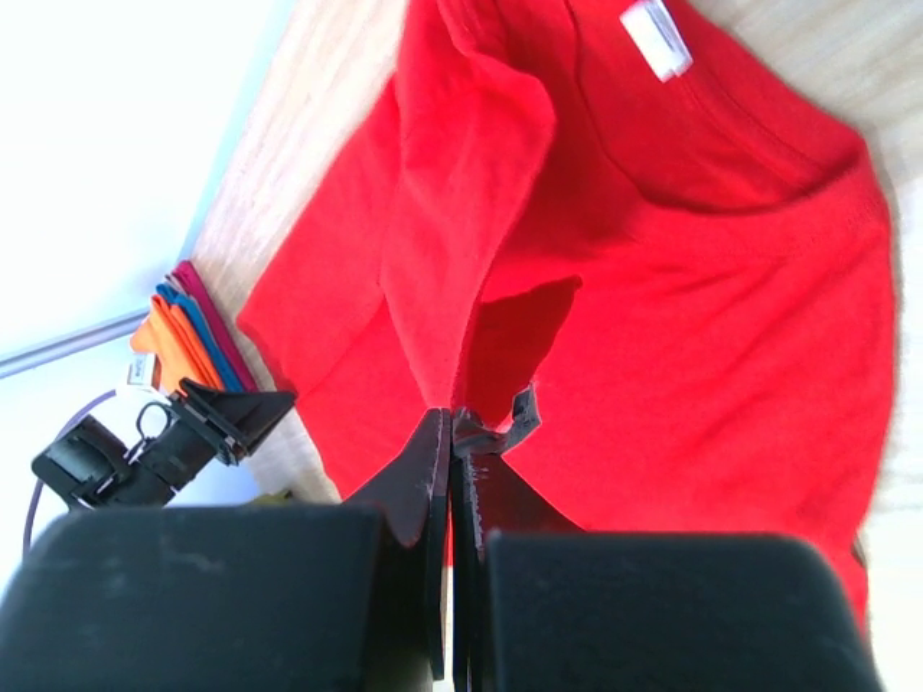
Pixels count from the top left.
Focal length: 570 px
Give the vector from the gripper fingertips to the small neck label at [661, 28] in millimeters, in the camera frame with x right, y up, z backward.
(73, 131, -49)

